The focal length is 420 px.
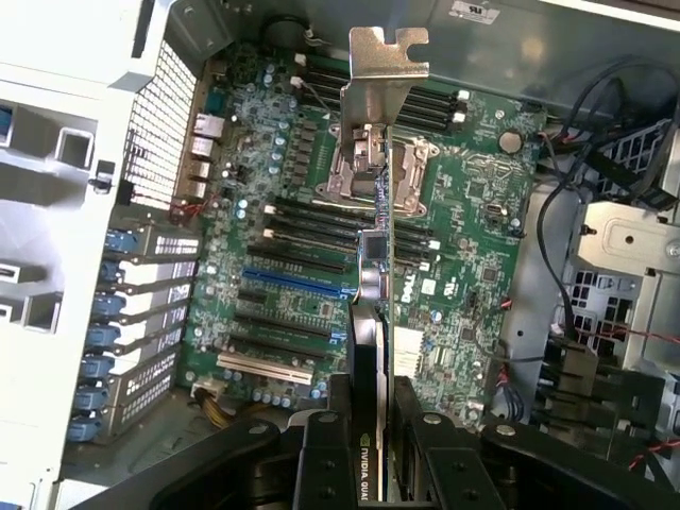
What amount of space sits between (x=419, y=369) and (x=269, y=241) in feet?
0.588

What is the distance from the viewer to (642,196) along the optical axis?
0.310 m

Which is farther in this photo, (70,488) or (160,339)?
(160,339)

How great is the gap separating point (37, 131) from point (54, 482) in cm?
30.8

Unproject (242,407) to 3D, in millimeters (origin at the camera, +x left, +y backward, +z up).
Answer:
(86, -369, -130)

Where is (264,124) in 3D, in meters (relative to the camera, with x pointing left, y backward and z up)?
(0.070, -0.380, 0.122)

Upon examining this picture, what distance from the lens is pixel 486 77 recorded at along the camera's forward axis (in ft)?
1.172

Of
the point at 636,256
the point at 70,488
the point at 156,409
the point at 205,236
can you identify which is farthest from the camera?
the point at 205,236

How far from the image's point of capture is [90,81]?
39.7 cm

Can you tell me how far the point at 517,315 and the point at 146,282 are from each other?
1.070ft

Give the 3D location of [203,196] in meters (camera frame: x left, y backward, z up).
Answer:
(0.122, -0.371, 0.056)

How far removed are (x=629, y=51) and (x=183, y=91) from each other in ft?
1.036

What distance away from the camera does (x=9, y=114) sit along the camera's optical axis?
14.02 inches

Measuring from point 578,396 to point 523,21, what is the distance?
0.267 metres

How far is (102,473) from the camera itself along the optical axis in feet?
0.817

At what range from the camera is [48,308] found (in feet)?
1.225

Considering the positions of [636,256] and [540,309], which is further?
[540,309]

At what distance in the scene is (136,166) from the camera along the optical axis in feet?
0.883

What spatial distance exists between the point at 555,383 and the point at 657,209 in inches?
5.85

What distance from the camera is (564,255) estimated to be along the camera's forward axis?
401 mm

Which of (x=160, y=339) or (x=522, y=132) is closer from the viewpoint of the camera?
(x=160, y=339)

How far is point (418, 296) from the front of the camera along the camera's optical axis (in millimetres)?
385

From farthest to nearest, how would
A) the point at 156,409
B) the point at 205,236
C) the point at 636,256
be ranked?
the point at 205,236
the point at 156,409
the point at 636,256
